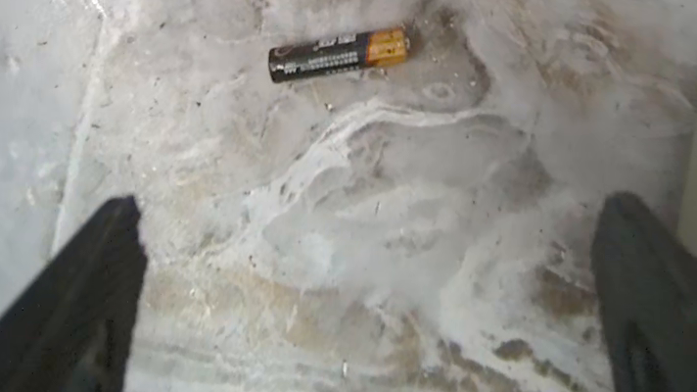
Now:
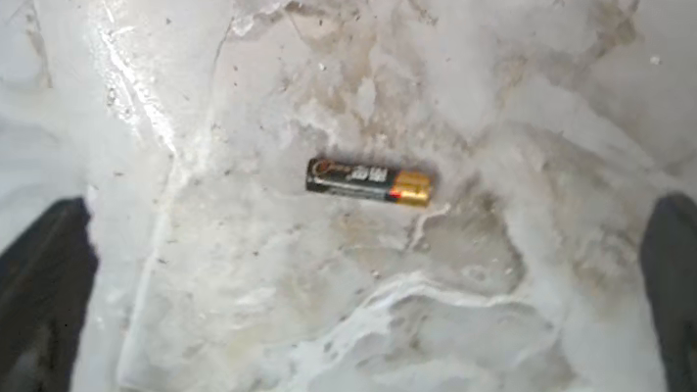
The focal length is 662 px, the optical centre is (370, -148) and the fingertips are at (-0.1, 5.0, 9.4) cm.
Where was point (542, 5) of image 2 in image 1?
out of view
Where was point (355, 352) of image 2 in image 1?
[313, 190]
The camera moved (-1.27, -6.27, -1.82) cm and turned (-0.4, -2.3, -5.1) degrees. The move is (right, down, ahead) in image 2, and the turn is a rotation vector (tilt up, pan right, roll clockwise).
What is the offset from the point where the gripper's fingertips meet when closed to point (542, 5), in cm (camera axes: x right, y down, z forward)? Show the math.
Match in image 1: out of view, so can't triangulate
Depth by eye ~ 24.4 cm
Right of the camera ~ 6.3 cm
Down from the camera ~ 5.3 cm
Offset = (right, down, depth) - fingertips = (6.3, 5.3, 24.4) - (-0.1, 5.0, 9.4) = (6.4, 0.3, 15.0) cm
Between the fingers? no
